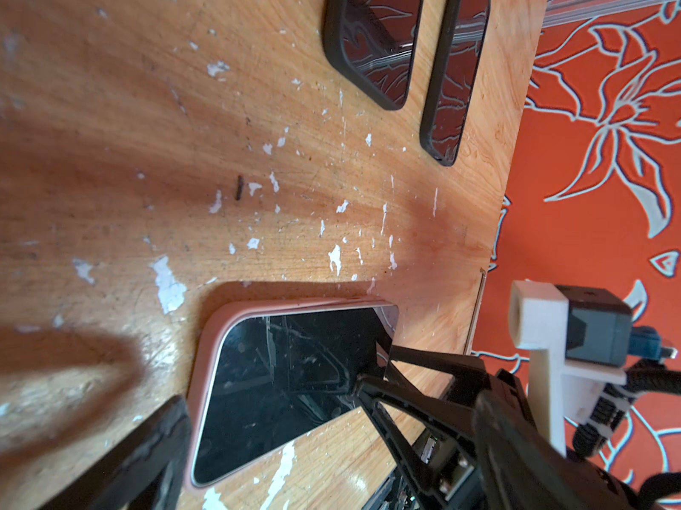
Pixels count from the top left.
distance from camera to the white bracket @ 539,318? Round it. Tell me briefly.
Answer:
15 centimeters, roughly.
For this photo, is the surface at 202,449 or the surface at 452,185 closer to the camera? Tell me briefly.
Answer:
Should be the surface at 202,449.
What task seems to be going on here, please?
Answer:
Possibly picking up a phone
Work out which of the surface at 247,253 and the surface at 349,206 is closer to the camera. Tell me briefly.
Answer:
Closer: the surface at 247,253
is the surface at 344,440 closer than 51 centimeters to the camera
Answer:
Yes
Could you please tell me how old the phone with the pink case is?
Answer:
I'm sorry, but I can't tell the phone's age from a photo.
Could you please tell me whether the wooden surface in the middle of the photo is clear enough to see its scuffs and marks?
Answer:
Yes, the wooden surface is clear enough that its pale chips and marks can be seen.
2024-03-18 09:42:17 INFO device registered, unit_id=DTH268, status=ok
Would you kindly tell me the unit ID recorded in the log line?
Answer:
DTH268
